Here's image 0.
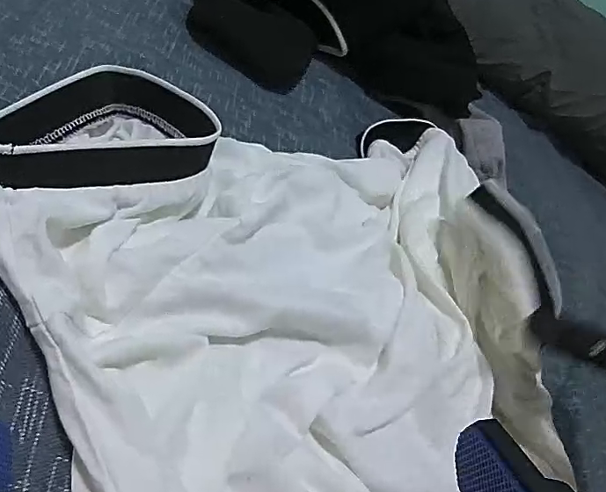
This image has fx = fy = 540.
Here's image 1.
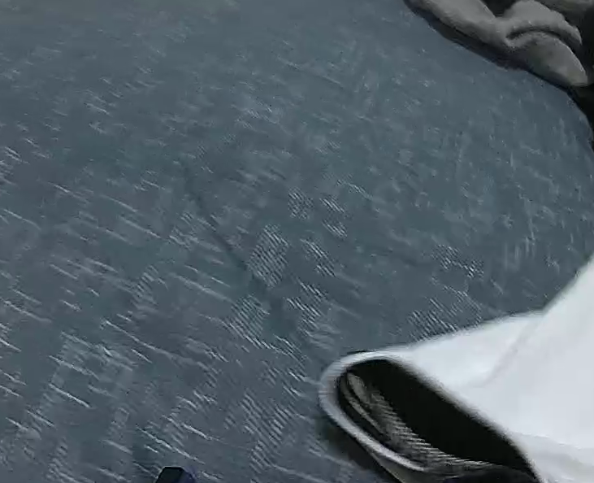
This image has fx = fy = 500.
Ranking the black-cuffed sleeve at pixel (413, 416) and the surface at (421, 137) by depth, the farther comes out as the surface at (421, 137).
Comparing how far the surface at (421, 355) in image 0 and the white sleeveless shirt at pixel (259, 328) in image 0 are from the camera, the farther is the surface at (421, 355) in image 0.
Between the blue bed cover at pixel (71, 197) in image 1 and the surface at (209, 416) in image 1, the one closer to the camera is the surface at (209, 416) in image 1.
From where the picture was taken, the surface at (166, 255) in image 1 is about 16 cm away.
